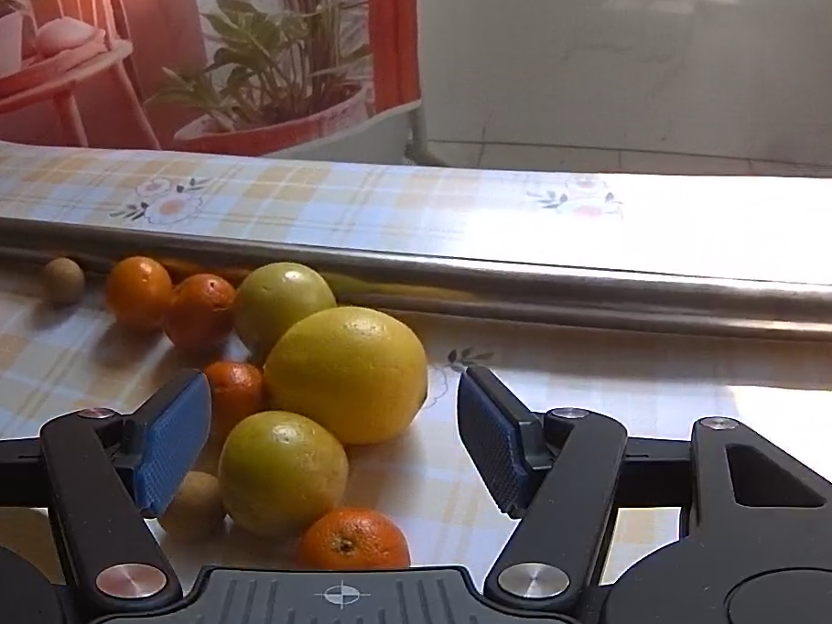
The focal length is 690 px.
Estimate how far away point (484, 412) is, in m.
0.115
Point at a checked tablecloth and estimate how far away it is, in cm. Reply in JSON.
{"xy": [686, 405], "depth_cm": 25.8}
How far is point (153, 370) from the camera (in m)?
0.327
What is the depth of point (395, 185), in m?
0.450
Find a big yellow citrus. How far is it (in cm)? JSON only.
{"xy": [348, 373], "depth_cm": 24.9}
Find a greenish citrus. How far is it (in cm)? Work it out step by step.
Pixel: (281, 474)
Edge pixels: (221, 453), (344, 501)
Span in pixels = √((344 − 221)² + (501 − 453)²) = 132 px
Actual span ≈ 4.6 cm
Depth = focal length × actual span / span in pixels = 690 × 4.6 / 132 = 24.0 cm
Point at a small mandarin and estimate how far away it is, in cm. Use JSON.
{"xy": [352, 540], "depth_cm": 20.4}
